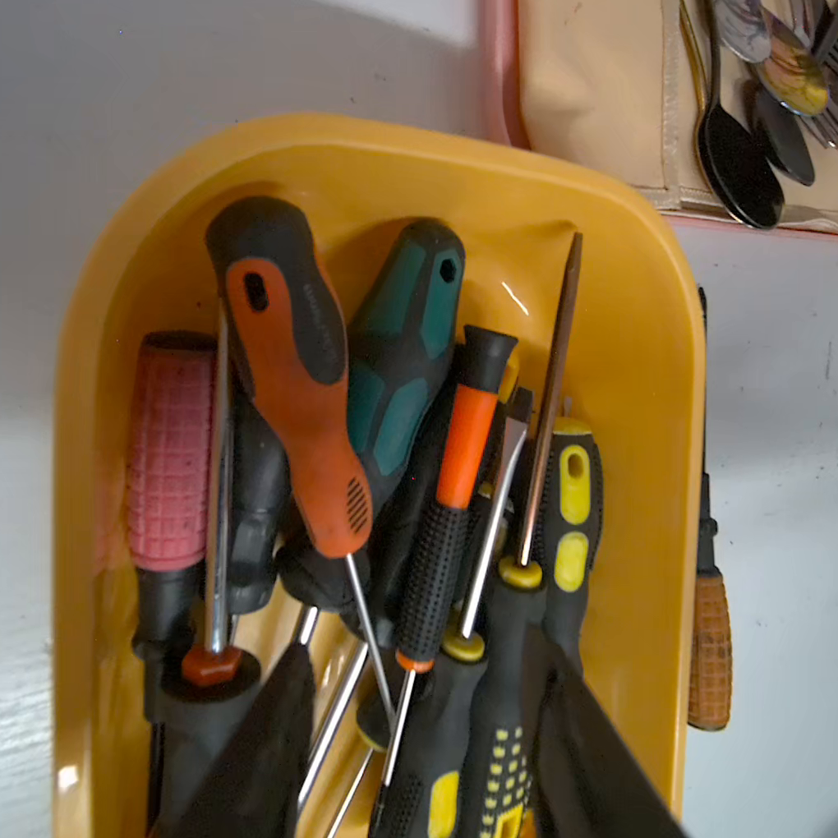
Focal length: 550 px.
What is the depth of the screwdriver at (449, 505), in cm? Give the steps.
True size ≈ 13.1 cm
Edges: (384, 786), (491, 331)
Apparent size = sqrt((491 - 384)^2 + (786 - 331)^2) = 467 px
Depth = focal length * true size / apparent size = 550 * 13.1 / 467 = 15.4 cm
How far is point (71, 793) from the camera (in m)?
0.093
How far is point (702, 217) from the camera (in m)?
0.240
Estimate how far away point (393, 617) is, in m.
0.165
